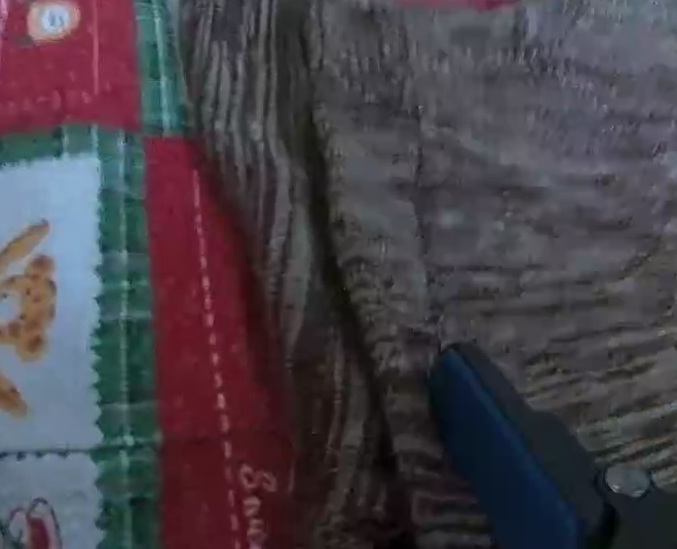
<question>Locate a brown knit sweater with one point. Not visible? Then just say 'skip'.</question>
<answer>(644,206)</answer>
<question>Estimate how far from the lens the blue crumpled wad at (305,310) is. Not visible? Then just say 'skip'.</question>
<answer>skip</answer>
